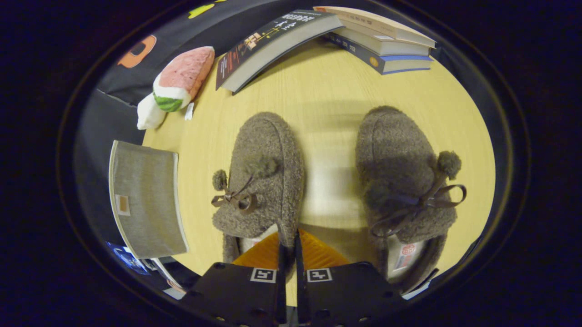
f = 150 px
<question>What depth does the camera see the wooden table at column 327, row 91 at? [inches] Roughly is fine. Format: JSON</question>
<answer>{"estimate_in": 7}</answer>
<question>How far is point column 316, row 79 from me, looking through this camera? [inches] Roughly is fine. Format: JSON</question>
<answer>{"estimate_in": 7}</answer>
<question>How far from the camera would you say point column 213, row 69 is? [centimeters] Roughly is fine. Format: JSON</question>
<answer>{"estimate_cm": 30}</answer>
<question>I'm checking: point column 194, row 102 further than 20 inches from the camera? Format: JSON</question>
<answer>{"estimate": false}</answer>
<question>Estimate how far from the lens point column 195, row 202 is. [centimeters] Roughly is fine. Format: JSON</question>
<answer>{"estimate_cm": 21}</answer>
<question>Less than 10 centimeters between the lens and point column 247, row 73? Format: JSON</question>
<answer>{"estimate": false}</answer>
